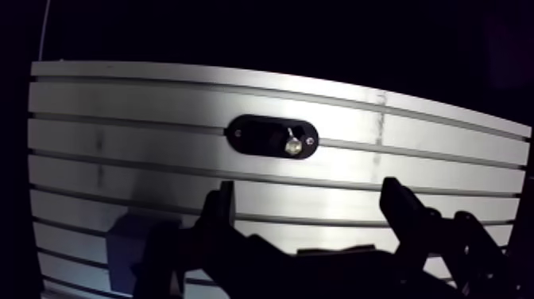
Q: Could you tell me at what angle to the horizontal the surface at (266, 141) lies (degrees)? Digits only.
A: 9
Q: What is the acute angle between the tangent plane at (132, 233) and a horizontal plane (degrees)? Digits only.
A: 87
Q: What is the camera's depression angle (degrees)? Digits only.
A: 82
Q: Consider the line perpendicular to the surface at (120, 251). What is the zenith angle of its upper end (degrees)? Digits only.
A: 2
